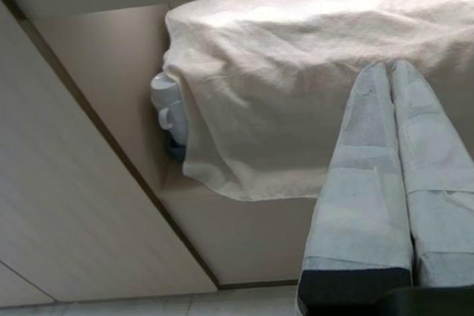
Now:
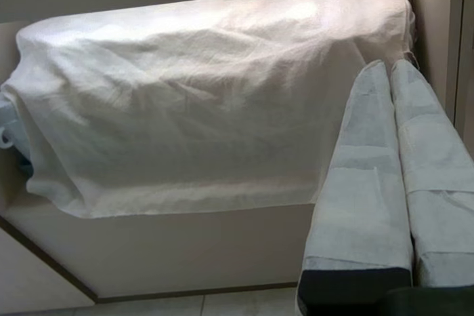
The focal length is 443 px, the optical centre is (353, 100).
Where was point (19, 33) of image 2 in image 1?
[168, 15]
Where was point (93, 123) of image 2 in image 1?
[252, 104]
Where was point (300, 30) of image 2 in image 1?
[471, 12]
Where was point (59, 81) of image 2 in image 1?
[219, 62]
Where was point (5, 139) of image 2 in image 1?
[168, 120]
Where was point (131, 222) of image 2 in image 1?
[283, 206]
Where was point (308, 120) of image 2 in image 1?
out of view
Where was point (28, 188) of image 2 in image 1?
[184, 170]
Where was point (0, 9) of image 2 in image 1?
out of view
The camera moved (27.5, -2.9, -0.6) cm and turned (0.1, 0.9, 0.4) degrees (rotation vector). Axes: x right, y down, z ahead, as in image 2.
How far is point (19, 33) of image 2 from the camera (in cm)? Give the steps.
Match in image 1: (168, 15)
Lens distortion: too large to triangulate
Depth ≈ 83.4 cm
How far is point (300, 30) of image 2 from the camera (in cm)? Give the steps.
Match in image 1: (471, 12)
Lens distortion: small
Corrected for the turn = (471, 12) rotated by (-0.1, -0.9, -0.4) degrees = (463, 12)
Disparity in x = 463 − 300 = 163 px
Pixels from centre = 463 − 353 = 110 px
Depth = (focal length × move right − pixels from centre × move ahead) ÷ disparity = (443 × 27.5 − 110 × (-0.6)) ÷ 163 = (12182.5 − (-66)) ÷ 163 = 12248.5 ÷ 163 = 75.1 cm
